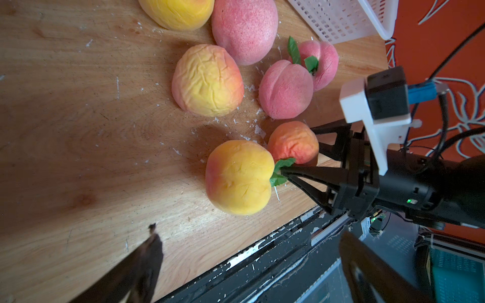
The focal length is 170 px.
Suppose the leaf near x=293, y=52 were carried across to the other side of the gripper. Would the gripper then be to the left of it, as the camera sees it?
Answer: no
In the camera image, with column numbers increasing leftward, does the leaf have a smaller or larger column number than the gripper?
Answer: smaller
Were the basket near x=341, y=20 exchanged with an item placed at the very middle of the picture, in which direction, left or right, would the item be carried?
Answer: right
